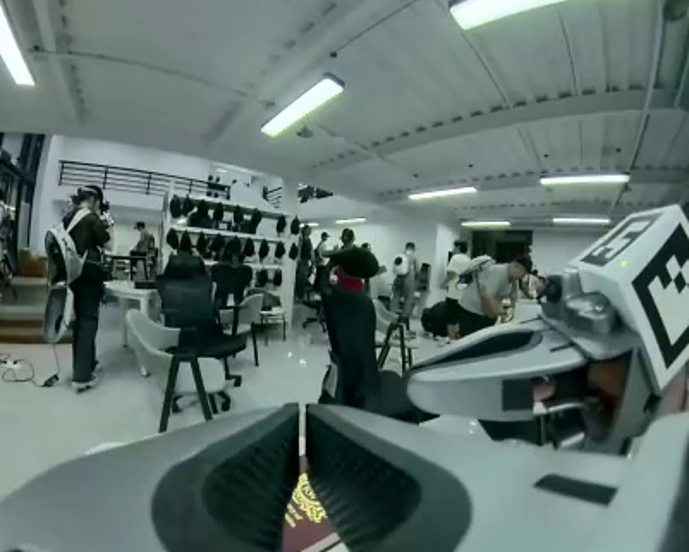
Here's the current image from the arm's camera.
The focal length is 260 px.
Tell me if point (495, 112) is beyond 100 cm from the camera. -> Yes.
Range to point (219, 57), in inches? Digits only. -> 66.9
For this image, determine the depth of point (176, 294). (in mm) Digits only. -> 1829
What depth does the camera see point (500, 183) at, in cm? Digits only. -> 415.8
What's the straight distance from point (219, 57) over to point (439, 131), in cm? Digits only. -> 251.5
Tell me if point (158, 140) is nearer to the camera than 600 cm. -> Yes.
